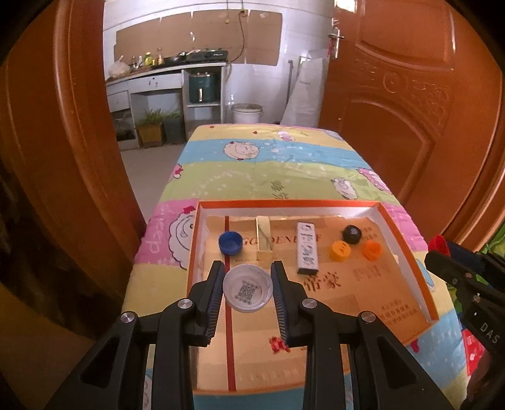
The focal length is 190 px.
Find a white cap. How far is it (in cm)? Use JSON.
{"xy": [248, 286], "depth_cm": 11.5}
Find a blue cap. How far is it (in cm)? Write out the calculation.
Position in the image: (230, 241)
Edge pixels: (218, 243), (242, 243)
Apparent size = 242 - 218 = 24 px
Actual size: about 2.9 cm
Depth = focal length * actual size / apparent size = 190 * 2.9 / 24 = 23.0 cm
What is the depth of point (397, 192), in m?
0.579
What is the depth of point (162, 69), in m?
1.099
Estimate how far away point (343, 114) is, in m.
0.765
